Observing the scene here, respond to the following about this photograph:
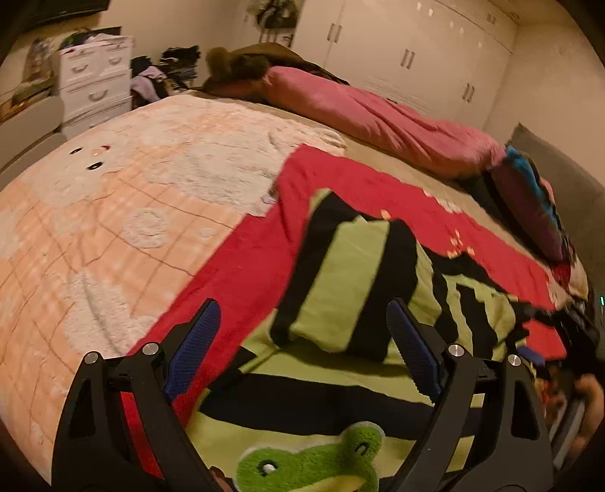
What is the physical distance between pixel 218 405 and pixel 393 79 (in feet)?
8.90

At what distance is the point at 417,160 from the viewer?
671 millimetres

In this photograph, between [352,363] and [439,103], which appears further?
[439,103]

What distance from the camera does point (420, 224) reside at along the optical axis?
37.0 centimetres

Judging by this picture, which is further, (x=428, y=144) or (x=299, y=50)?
(x=299, y=50)

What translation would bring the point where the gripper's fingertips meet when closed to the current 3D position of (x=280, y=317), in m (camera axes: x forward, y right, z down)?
(0.038, -0.016, 0.023)

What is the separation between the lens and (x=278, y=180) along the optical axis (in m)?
0.31

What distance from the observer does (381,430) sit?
0.12m

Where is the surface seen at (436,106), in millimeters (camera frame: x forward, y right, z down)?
(1945, 1489, -1492)

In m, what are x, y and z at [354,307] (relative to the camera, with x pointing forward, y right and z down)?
(0.175, 0.040, 0.051)

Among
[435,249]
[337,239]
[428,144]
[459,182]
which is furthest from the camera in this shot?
[459,182]

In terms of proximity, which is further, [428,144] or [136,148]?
[428,144]

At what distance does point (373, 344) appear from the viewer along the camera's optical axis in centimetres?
16.5

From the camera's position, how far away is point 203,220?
10.24 inches

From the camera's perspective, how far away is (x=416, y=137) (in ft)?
2.12

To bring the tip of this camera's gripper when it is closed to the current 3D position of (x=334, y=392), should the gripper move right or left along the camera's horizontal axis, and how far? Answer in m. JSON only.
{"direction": "right", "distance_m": 0.023}

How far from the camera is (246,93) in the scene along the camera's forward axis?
77.7 cm

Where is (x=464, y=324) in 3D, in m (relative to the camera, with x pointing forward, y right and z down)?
(0.215, 0.192, 0.099)

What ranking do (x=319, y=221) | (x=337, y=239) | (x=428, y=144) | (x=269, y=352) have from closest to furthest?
(x=269, y=352)
(x=337, y=239)
(x=319, y=221)
(x=428, y=144)

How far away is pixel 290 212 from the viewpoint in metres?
0.28

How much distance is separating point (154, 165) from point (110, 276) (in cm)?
22.2

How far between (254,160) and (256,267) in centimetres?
24.8

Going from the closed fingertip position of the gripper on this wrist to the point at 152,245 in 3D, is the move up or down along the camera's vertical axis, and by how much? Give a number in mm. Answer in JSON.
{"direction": "up", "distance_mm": 30}

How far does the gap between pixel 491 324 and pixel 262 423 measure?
32.1cm

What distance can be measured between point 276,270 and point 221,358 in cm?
10.4

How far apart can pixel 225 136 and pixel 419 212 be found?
43.0 centimetres

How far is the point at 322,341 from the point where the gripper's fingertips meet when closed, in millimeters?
47
